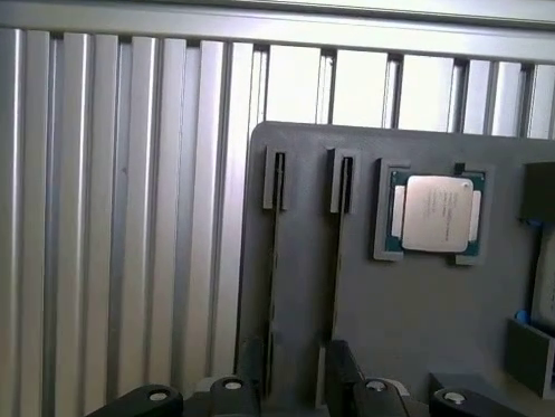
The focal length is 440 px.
### 160 mm — is the flat grey plastic holder at pixel column 415, row 311 closer than that to the camera? Reply YES or NO.
NO

### How far away from the viewer does the ram at pixel column 273, row 256 sit? Answer in a sentence.
It's 258 mm away.

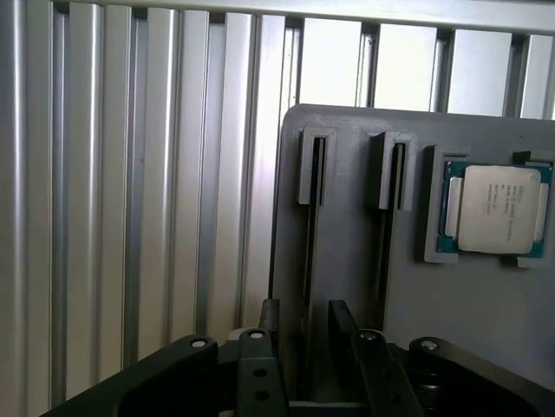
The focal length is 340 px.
### 300 mm — is the grey holder at pixel column 347, row 131 closer than that to the camera? Reply YES or NO.
YES

### How far away from the viewer does the ram at pixel column 310, row 243 sit? Answer in a sentence.
It's 172 mm away.

